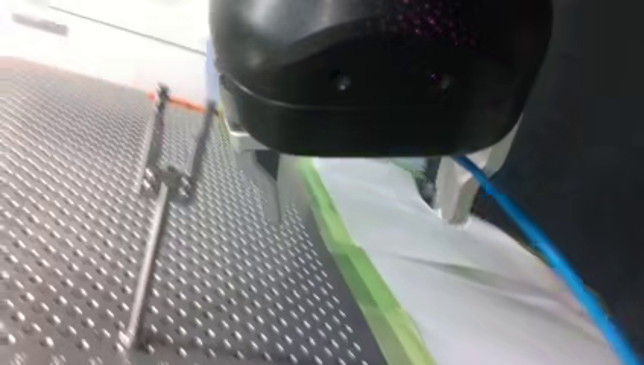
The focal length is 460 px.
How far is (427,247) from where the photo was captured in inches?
25.33

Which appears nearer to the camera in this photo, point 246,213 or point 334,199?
point 246,213

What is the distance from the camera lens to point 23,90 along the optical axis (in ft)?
2.116

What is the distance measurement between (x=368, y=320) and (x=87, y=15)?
1.126 meters

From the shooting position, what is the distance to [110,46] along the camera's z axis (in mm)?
1190

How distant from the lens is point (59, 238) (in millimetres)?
376

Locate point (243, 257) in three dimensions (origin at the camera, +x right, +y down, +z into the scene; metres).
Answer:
(-0.080, 0.059, 0.444)

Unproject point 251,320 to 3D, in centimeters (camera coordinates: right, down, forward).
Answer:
(-6.0, 9.7, 36.4)

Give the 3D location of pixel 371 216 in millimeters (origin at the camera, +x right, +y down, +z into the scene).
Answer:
(64, 29, 672)

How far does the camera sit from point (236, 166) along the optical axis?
66.4 centimetres

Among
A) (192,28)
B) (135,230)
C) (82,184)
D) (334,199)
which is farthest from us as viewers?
(192,28)

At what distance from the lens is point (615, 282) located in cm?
69.2

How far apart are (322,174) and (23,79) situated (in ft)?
1.541

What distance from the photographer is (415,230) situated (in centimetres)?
69.9

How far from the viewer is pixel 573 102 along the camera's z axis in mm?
735

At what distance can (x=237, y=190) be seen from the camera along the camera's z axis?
58.6cm

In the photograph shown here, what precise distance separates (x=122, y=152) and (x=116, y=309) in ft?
0.973

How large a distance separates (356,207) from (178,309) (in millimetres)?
375

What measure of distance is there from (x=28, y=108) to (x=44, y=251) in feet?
1.077

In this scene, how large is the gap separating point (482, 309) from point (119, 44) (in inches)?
43.58

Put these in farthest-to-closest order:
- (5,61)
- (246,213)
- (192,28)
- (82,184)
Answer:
(192,28) → (5,61) → (246,213) → (82,184)

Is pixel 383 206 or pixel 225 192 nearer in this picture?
pixel 225 192
